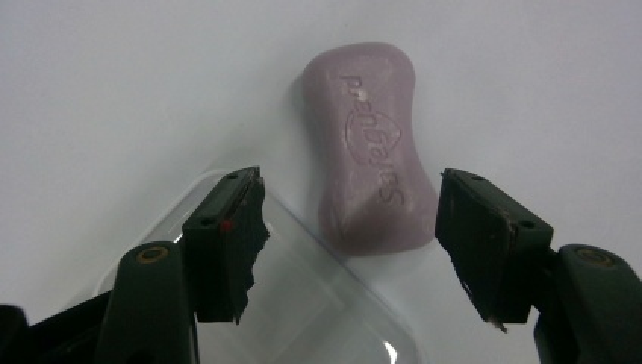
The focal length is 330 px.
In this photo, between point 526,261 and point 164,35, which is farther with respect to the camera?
point 164,35

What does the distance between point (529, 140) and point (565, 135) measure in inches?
0.69

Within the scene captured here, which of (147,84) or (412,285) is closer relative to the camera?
(412,285)

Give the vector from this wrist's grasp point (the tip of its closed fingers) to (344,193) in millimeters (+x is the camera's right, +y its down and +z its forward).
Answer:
(-1, -2, 19)

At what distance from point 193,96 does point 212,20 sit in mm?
46

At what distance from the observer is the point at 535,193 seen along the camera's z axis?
15.5cm

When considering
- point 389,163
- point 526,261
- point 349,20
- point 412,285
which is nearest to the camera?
point 526,261

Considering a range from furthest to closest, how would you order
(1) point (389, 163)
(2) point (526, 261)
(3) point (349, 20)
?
(3) point (349, 20)
(1) point (389, 163)
(2) point (526, 261)

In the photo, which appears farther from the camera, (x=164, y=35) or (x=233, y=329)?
(x=164, y=35)

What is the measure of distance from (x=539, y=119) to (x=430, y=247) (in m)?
0.084

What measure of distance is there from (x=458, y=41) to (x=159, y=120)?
6.43 inches

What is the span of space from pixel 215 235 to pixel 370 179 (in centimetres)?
7.3

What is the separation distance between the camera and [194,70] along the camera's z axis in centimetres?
17.9

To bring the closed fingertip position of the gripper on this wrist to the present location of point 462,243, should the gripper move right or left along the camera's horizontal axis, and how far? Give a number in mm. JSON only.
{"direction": "right", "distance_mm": 28}

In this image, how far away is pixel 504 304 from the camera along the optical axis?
0.074m

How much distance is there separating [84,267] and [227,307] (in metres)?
0.134

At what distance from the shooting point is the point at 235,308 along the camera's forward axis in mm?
76

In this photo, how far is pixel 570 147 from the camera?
0.157 meters

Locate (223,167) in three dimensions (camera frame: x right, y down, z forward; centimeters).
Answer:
(-4.9, -0.7, 16.8)

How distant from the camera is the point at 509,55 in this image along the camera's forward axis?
0.168m

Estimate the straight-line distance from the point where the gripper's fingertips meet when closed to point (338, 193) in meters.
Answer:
0.020

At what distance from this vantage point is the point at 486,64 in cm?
16.8

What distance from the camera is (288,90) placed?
17.3 centimetres

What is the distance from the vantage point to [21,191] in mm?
174

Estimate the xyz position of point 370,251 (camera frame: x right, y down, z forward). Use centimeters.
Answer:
(2.1, 2.9, 13.6)

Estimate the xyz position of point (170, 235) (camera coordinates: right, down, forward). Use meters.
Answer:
(-0.074, 0.027, 0.163)

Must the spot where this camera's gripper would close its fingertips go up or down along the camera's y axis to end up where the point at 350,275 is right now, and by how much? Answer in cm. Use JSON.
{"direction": "down", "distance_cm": 3.7}
